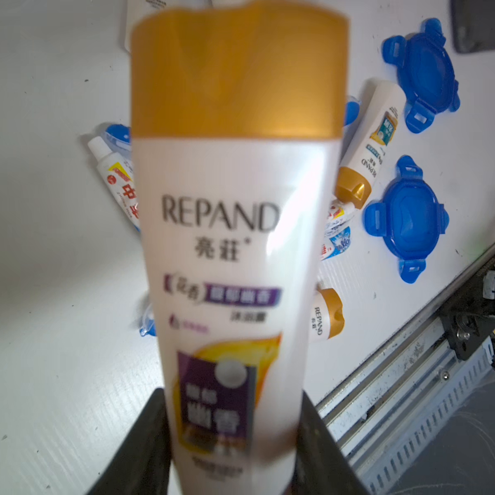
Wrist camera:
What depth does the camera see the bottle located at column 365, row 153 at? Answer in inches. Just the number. 10.0
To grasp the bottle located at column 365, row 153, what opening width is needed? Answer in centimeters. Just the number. 3.3
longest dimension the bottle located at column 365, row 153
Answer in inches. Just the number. 4.9
